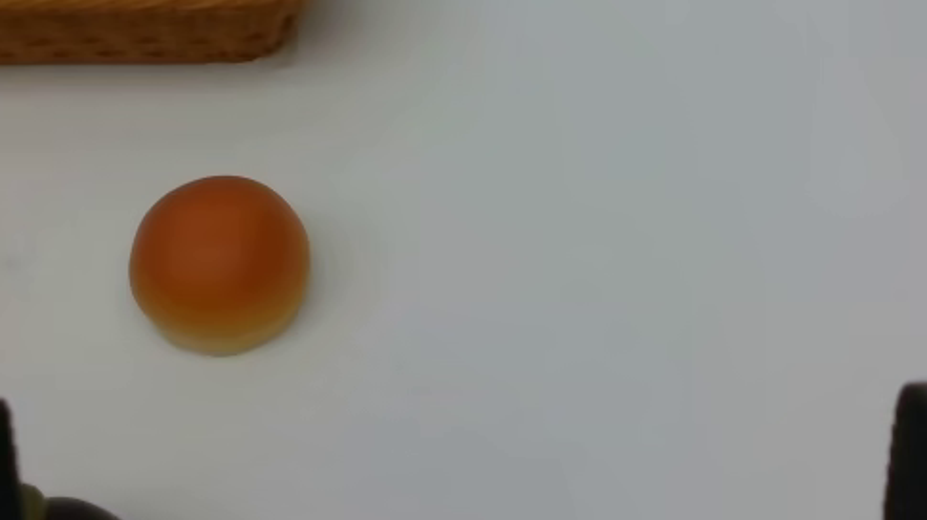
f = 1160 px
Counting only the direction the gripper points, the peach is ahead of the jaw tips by 10.5 inches.
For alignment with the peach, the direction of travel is left.
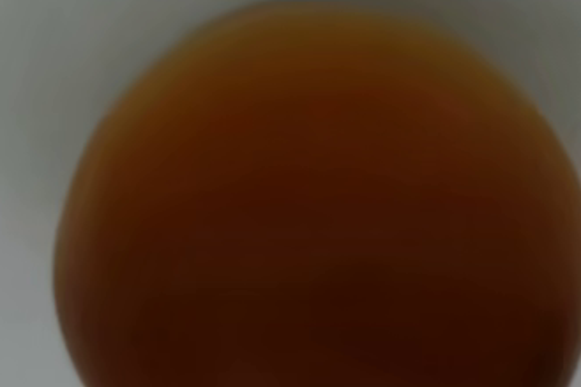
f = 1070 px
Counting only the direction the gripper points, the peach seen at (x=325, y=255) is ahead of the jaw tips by 0.7 inches.
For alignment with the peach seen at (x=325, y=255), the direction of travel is right.
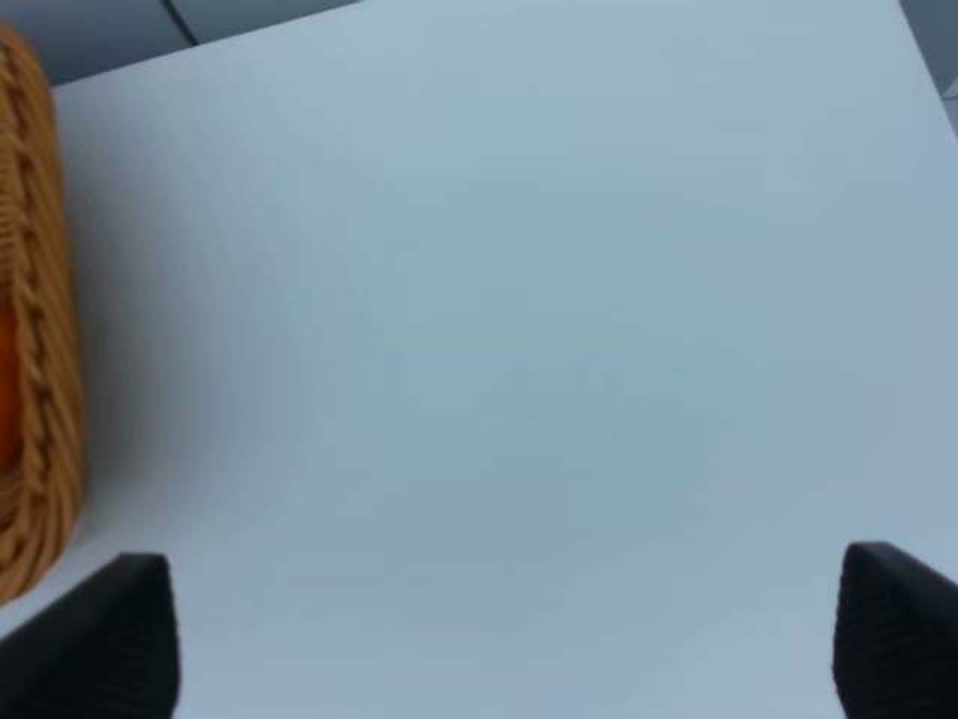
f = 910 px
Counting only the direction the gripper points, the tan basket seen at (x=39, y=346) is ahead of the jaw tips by 6.6 inches.
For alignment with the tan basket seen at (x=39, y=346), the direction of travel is left.
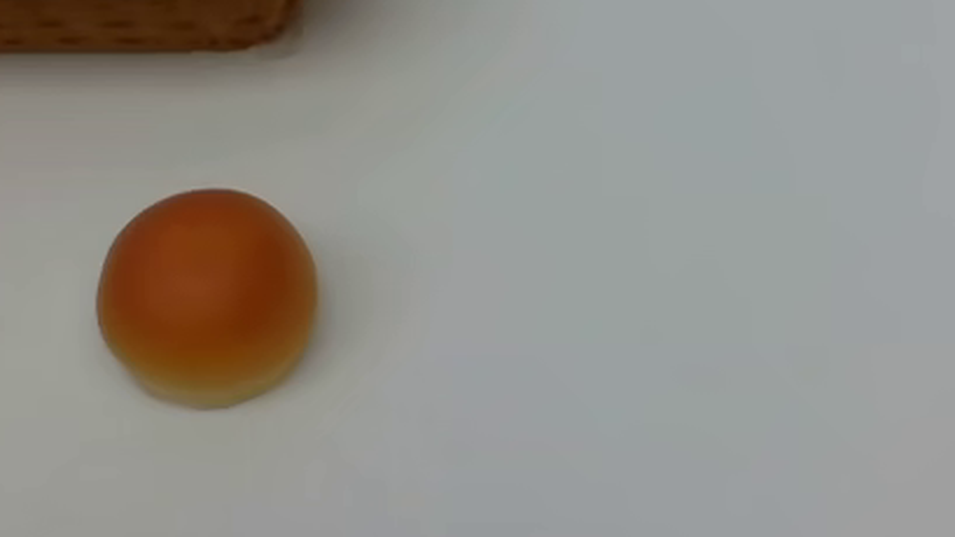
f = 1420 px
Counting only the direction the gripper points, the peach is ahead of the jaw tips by 10.5 inches.
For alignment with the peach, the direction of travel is left.
